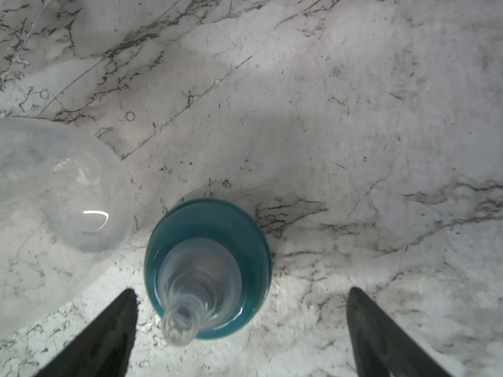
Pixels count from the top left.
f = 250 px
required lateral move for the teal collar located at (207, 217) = left
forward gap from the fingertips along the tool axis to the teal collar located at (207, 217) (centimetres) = 3.4
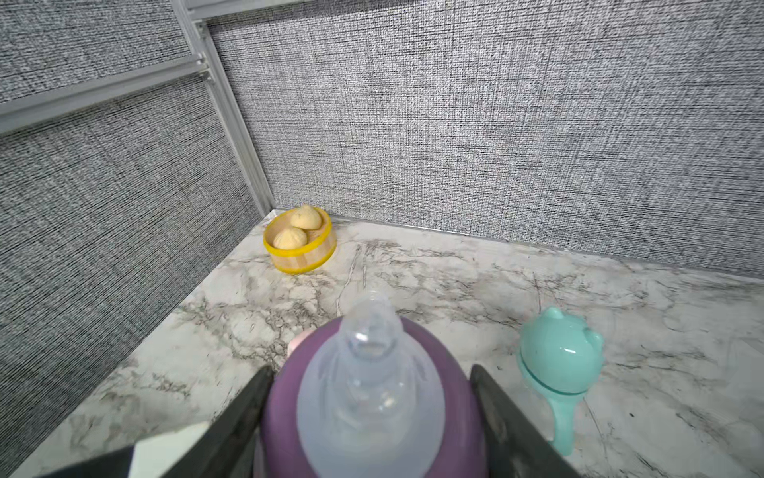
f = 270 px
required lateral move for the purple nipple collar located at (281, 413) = left
